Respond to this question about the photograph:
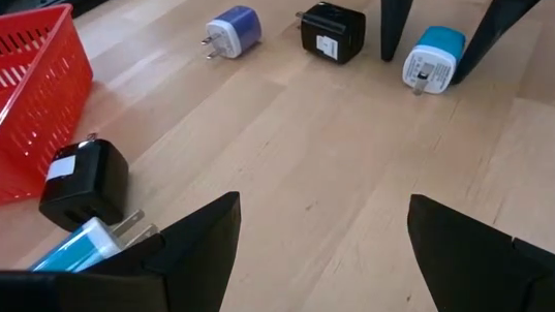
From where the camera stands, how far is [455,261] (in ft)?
0.26

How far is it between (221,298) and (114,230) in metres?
0.12

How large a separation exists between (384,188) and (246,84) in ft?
0.45

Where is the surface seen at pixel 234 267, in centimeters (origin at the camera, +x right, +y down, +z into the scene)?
(-2.1, 5.5, 16.8)

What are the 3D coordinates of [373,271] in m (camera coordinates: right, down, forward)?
(0.045, 0.054, 0.156)

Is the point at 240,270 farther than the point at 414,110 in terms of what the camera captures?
No

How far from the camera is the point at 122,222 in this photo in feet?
0.62

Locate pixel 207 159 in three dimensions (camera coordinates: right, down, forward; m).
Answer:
(-0.045, 0.002, 0.217)

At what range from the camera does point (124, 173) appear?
204mm

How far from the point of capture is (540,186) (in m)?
0.17

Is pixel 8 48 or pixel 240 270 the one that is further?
pixel 8 48

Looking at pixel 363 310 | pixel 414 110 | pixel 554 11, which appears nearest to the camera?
pixel 363 310

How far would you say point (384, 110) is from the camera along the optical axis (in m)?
0.22

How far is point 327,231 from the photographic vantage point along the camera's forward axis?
0.17 metres

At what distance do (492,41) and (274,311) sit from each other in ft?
0.65

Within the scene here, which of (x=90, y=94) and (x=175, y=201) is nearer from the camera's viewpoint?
(x=175, y=201)

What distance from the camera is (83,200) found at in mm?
173

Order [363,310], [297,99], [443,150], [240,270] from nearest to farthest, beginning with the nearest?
[363,310], [240,270], [443,150], [297,99]

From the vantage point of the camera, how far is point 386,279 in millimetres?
152

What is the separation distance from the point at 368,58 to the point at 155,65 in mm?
183

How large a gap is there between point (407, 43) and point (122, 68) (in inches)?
9.73

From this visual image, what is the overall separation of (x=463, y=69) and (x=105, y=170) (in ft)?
0.73

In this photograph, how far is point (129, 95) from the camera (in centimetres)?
27.4
